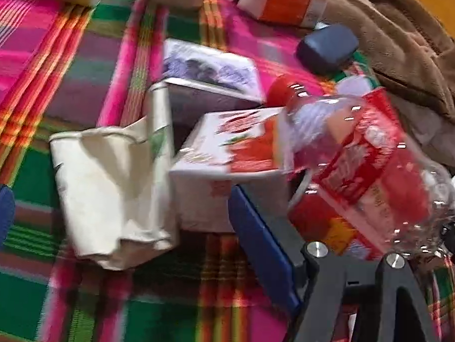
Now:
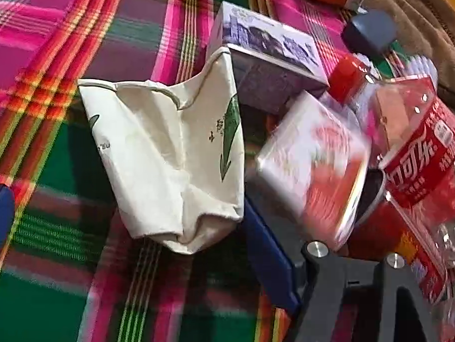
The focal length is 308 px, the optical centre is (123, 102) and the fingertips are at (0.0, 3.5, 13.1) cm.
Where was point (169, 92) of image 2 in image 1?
[119, 133]
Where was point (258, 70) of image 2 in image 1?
[197, 97]
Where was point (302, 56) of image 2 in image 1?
[237, 81]
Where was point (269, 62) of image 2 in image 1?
[205, 90]
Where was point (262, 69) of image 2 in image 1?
[200, 96]
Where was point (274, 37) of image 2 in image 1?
[211, 67]
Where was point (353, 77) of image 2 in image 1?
[286, 96]
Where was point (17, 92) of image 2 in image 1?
out of view
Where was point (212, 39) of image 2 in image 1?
[158, 72]
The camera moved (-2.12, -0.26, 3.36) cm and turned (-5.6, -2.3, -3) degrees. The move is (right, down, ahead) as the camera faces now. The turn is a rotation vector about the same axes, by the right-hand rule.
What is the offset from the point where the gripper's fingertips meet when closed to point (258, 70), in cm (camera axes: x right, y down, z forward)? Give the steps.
In image 1: (197, 97)
Lens distortion: too large to triangulate
Depth by eye ≈ 15.6 cm
Right of the camera ≈ 7.4 cm
Down from the camera ≈ -1.7 cm
From the fingertips = (right, down, depth) - fingertips = (7.4, -1.7, 15.6) - (0.0, 3.5, 13.1) = (7.4, -5.2, 2.5) cm
Would closing now pinch that exact spot? no
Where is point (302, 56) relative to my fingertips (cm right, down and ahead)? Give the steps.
In image 1: (237, 81)
Lens distortion: too large to triangulate
Depth by eye ≈ 15.9 cm
Right of the camera ≈ 10.6 cm
Down from the camera ≈ -2.7 cm
From the fingertips = (right, down, depth) - fingertips = (10.6, -2.7, 15.9) - (0.0, 3.5, 13.1) = (10.6, -6.2, 2.8) cm
Would closing now pinch that exact spot? no
